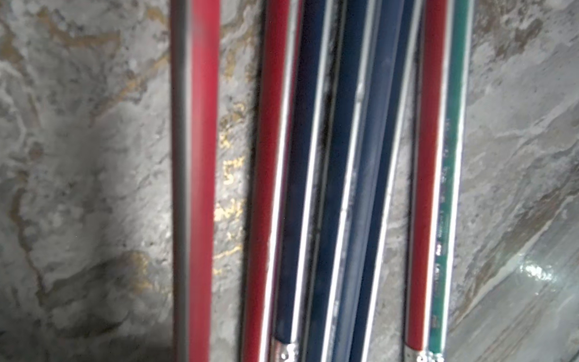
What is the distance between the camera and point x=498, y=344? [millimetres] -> Somewhere near 183 millimetres.
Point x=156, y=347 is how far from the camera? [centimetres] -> Roughly 8.6 centimetres.
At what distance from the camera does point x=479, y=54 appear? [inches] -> Its depth is about 5.1 inches.
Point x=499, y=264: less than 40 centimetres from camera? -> yes
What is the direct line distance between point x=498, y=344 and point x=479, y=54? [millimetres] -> Close to 121 millimetres.
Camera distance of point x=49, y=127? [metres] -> Point x=49, y=127 sits about 0.062 metres away.
